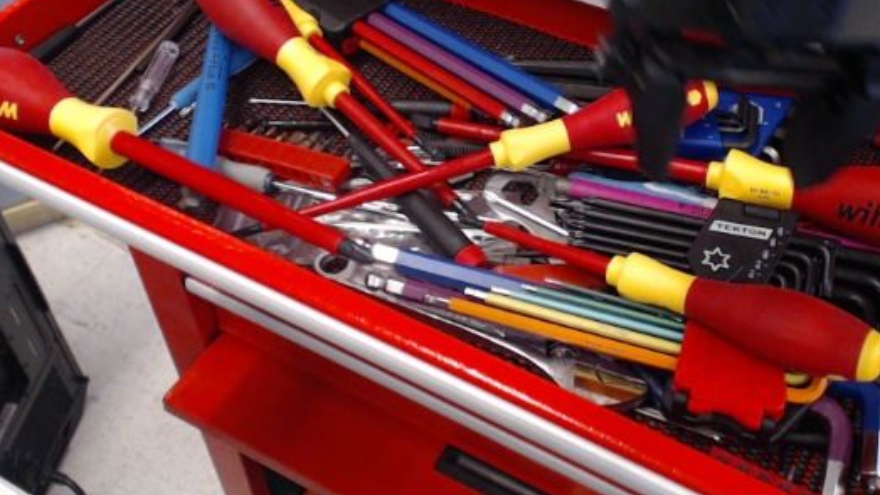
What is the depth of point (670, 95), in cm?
30.4
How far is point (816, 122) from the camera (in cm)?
33.7
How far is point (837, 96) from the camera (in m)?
0.320
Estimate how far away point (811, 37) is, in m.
0.291
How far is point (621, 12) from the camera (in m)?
0.291
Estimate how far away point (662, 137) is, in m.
0.319
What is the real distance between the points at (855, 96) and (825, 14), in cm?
3.4
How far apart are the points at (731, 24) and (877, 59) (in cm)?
4.9
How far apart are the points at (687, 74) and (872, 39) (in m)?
0.053
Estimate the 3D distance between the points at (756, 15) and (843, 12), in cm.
2.4
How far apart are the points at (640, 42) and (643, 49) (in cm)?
0.5
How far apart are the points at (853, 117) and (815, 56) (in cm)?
2.2
